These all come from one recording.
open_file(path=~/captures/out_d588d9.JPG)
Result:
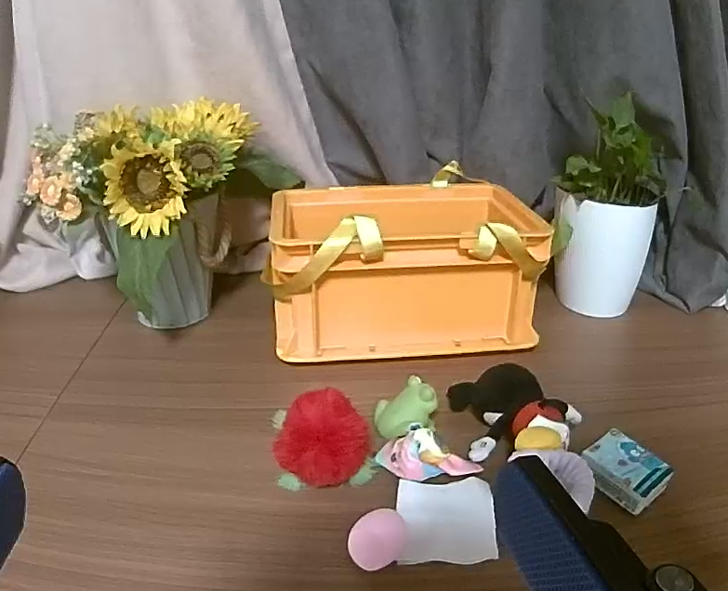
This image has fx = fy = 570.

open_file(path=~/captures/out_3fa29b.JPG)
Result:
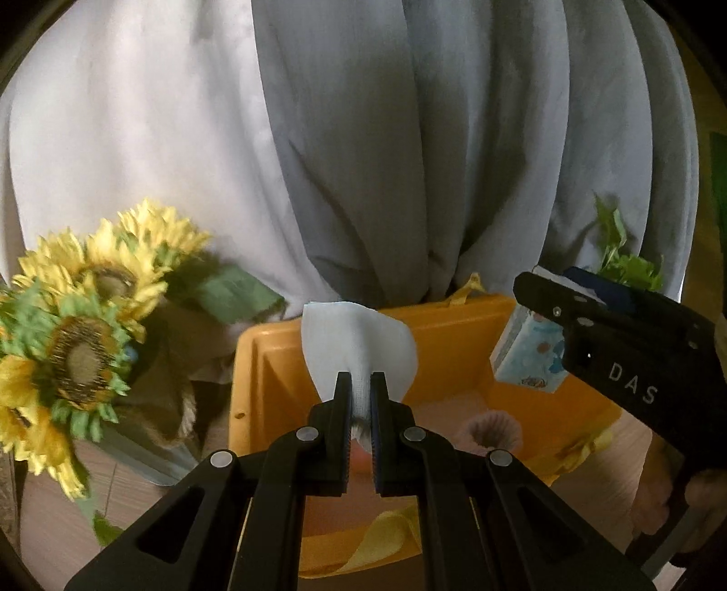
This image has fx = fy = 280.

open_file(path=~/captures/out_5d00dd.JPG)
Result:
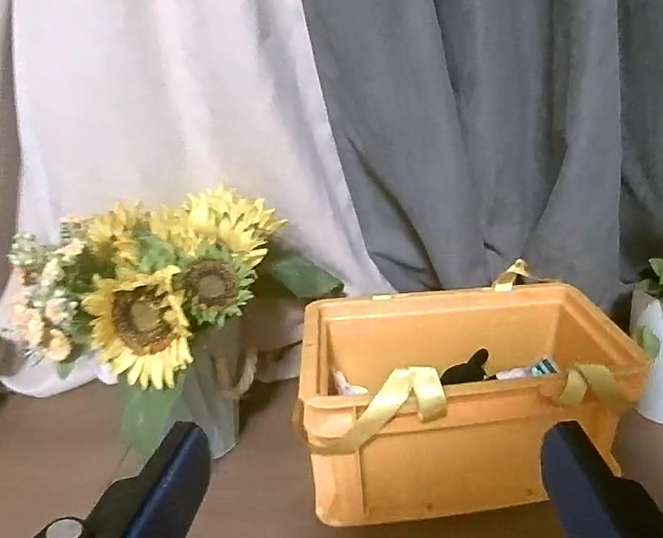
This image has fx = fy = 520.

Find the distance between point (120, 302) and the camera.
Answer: 384 millimetres
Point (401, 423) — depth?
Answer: 375 millimetres
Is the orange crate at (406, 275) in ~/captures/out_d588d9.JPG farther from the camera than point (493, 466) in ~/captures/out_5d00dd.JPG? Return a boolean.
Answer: true
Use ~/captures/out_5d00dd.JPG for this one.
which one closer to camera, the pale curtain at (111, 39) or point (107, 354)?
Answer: point (107, 354)
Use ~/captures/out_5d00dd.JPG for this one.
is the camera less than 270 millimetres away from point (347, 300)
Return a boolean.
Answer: false
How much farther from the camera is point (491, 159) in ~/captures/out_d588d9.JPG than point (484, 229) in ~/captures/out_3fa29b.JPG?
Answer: 445 millimetres
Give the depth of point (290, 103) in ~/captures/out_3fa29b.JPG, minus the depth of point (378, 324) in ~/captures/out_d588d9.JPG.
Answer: -372 millimetres
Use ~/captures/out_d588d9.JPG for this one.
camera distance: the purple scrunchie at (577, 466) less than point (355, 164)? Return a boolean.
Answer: true
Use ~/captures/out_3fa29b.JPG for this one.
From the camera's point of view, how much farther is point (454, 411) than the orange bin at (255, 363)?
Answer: 111 millimetres
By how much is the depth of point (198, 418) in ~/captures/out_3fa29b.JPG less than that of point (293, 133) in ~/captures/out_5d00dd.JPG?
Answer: 247 millimetres
